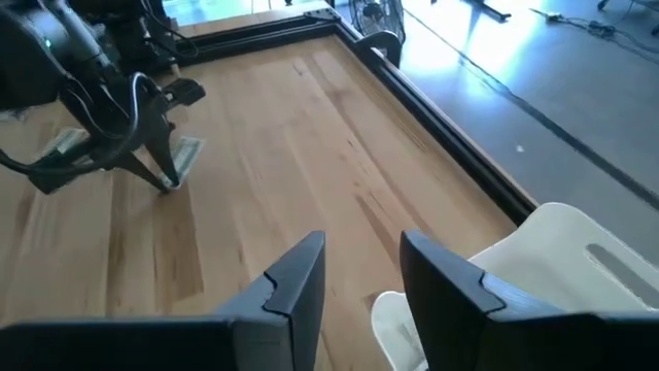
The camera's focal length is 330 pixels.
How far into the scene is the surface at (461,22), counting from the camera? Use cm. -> 266.7
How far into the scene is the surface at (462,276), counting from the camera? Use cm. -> 7.2
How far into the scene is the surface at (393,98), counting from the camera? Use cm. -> 51.8
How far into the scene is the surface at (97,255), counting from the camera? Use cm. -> 34.3
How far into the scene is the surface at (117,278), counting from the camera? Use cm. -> 32.4
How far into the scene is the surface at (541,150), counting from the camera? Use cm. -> 164.6
